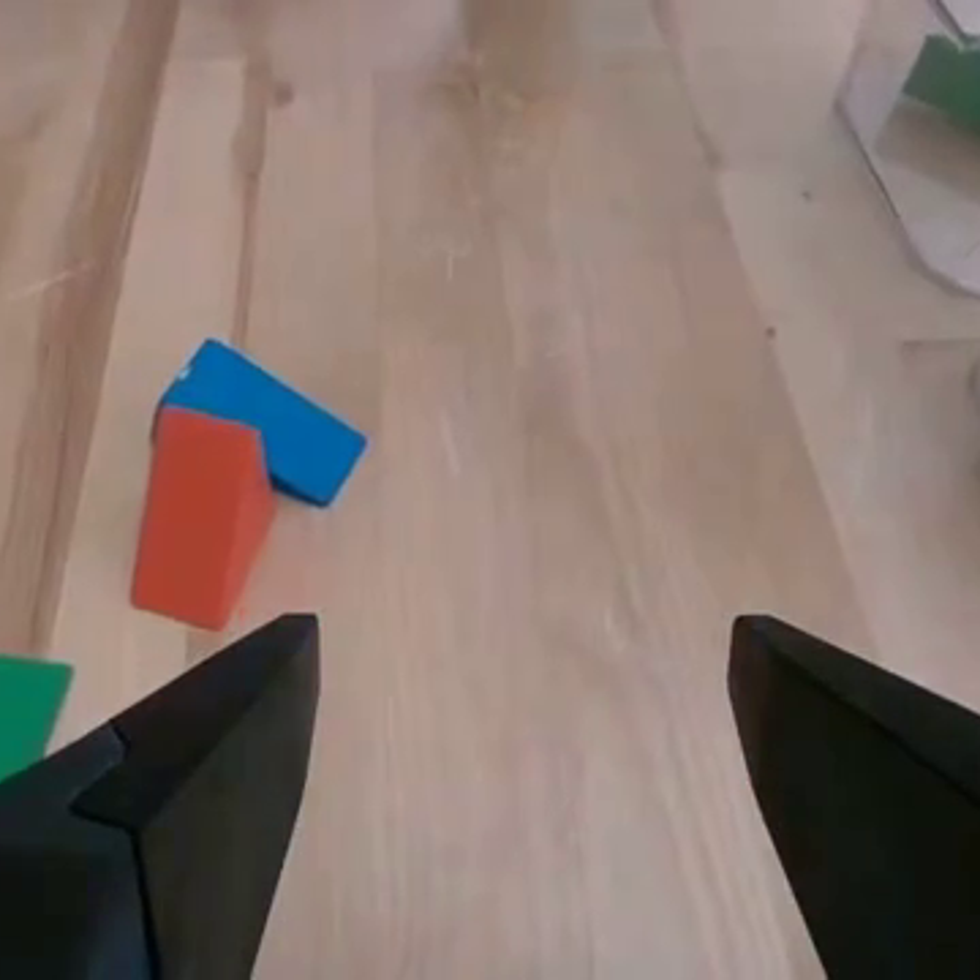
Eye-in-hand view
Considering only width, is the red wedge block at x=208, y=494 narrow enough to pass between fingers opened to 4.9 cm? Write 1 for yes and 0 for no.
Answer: 1
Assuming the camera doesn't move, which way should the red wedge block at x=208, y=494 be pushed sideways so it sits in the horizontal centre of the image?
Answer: right
